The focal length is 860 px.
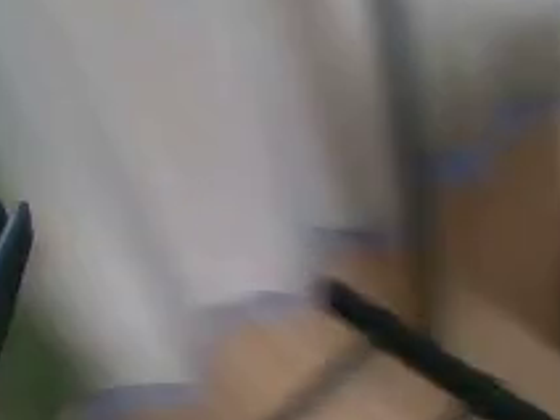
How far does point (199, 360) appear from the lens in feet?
3.637

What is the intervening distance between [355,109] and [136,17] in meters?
0.333

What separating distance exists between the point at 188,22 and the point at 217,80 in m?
0.076

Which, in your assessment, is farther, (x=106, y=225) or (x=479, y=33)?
(x=479, y=33)

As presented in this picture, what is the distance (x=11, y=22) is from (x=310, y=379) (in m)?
0.555

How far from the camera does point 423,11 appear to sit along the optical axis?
109.9 cm

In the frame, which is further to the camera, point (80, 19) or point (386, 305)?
point (386, 305)

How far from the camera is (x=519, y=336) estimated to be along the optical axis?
3.479 feet

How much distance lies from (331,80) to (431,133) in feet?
0.827

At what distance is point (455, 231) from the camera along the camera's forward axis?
1.202 metres

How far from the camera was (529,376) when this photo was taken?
3.336 ft

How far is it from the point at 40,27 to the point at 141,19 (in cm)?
11.1

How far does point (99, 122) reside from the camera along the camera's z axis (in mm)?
885

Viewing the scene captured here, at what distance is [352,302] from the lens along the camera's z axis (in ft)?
3.645

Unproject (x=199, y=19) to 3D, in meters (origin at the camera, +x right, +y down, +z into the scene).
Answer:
(-0.080, -0.192, 0.877)

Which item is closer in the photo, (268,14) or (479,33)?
(268,14)

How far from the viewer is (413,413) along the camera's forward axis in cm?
100.4

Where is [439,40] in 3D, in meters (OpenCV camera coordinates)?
(0.214, -0.224, 1.148)

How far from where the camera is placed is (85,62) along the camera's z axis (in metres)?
0.855

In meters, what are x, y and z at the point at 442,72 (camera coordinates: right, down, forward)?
(0.224, -0.187, 1.180)

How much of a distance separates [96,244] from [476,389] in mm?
463
